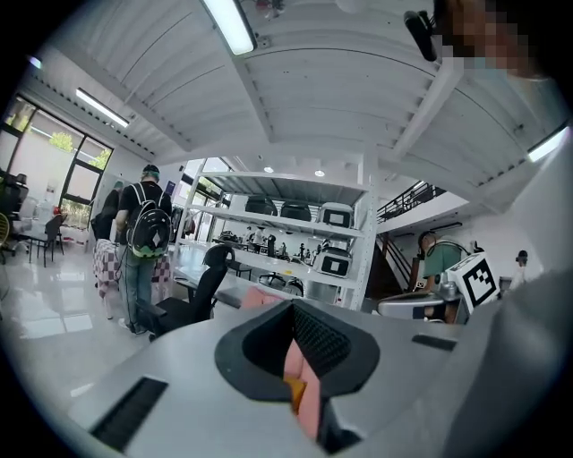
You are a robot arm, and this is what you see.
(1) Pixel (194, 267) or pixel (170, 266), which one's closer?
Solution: pixel (170, 266)
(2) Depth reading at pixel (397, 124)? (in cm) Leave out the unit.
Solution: 114
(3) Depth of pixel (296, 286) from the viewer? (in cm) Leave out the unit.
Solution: 179
